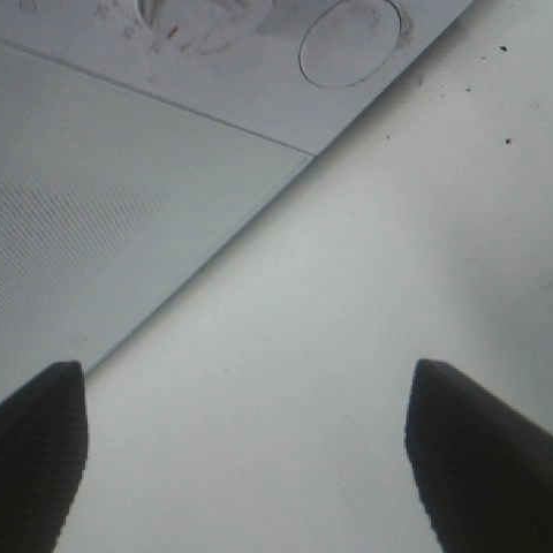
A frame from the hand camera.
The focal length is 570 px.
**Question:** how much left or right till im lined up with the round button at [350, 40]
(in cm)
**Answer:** 3.8 right

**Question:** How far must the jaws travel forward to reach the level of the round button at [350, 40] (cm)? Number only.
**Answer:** 10.3

